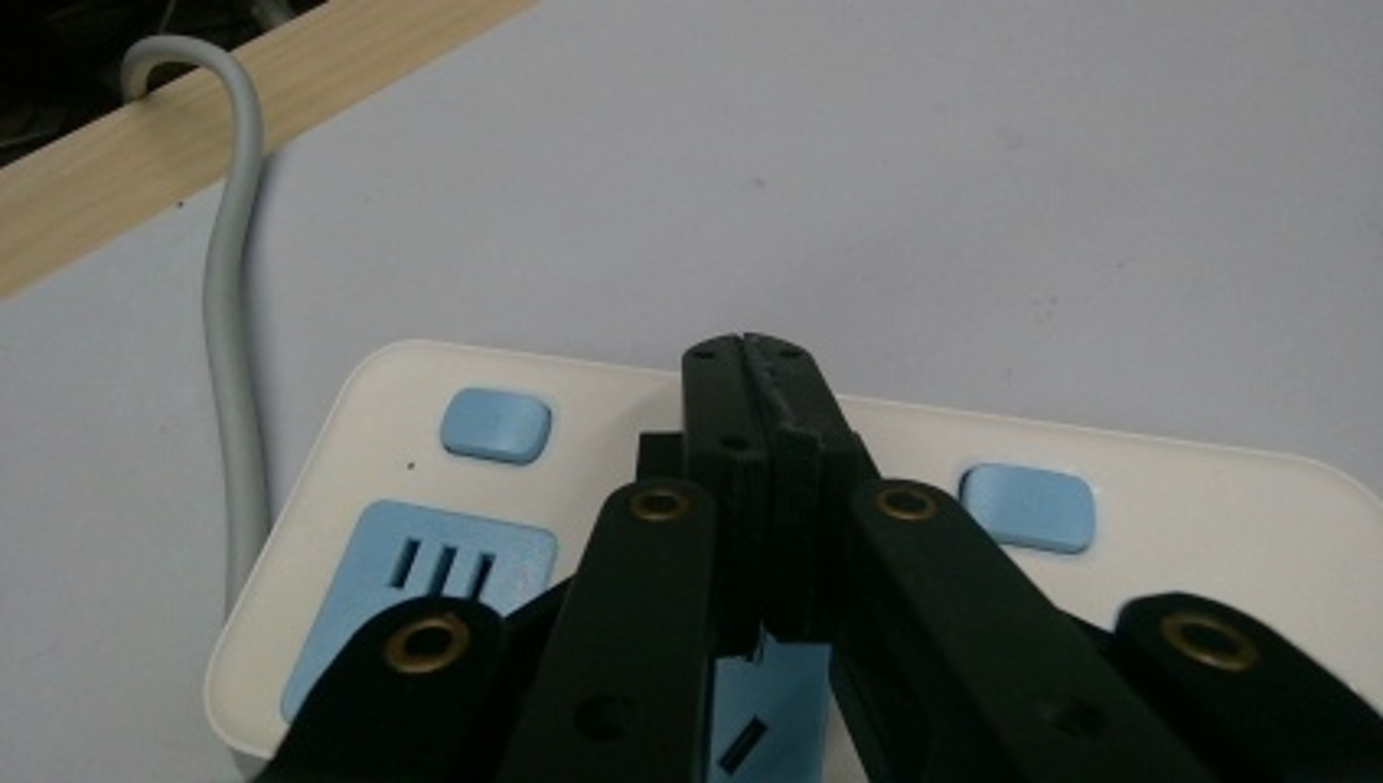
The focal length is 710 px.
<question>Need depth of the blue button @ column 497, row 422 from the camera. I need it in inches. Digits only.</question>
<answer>4.6</answer>
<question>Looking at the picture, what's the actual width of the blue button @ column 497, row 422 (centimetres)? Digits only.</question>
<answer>1.1</answer>
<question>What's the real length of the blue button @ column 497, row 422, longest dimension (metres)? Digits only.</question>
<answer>0.018</answer>
